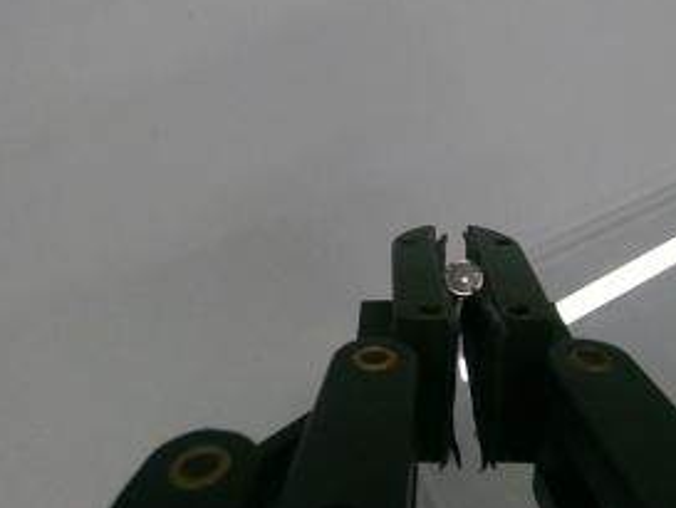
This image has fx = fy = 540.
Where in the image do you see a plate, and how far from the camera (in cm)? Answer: No plate in view, so I can't say.
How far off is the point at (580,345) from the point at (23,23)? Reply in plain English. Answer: That's roughly 21.3 centimeters.
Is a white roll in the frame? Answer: no
